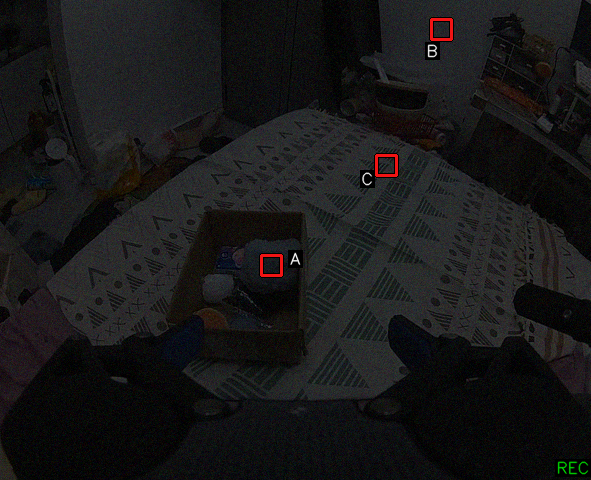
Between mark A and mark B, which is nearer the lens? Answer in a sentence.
In this photo, of mark B and mark A, the one closer to the camera is mark A.
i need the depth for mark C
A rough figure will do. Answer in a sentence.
In this image, the depth of mark C is roughly 70cm.
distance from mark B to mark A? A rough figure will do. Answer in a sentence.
The actual distance between mark B and mark A is close to 112cm.
